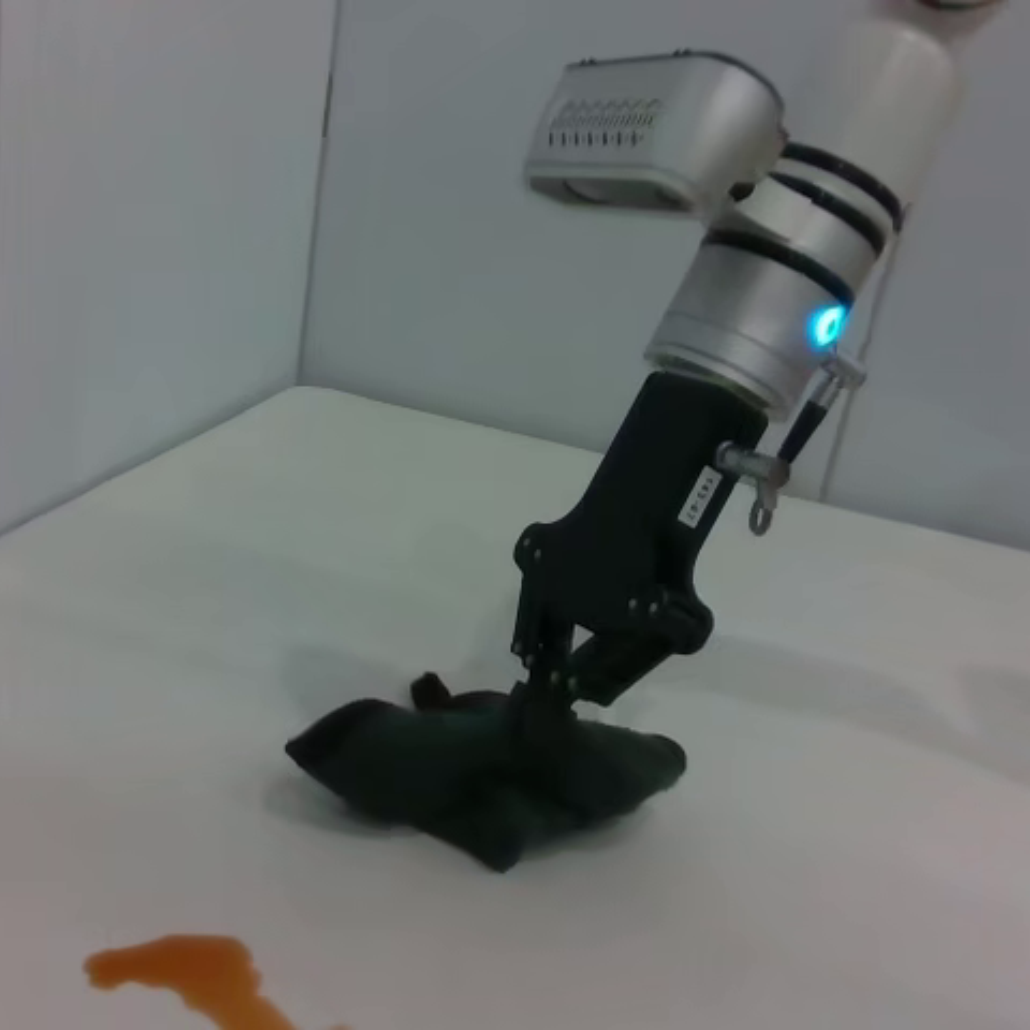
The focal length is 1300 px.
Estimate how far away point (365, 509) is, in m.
0.785
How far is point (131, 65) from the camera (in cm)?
68.5
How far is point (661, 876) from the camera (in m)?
0.492
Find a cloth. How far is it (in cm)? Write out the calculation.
Pixel: (498, 773)
Edge pixels: (454, 843), (509, 694)
Size in pixels = √((509 - 454)² + (843 - 694)²) = 159 px
Real size ≈ 5.9 cm
Depth = focal length × real size / size in pixels = 1300 × 5.9 / 159 = 48.2 cm
